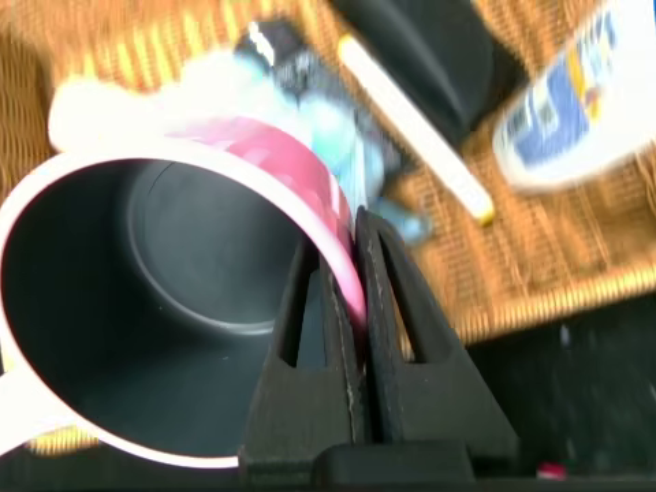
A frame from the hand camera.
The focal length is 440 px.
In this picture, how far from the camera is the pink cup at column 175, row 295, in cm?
12.1 cm
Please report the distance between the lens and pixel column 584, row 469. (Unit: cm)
26.5 cm
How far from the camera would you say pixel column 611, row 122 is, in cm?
18.4 cm
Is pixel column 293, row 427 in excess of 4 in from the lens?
No
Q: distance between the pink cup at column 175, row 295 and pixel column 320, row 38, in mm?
256 mm
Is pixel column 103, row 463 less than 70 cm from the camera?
Yes
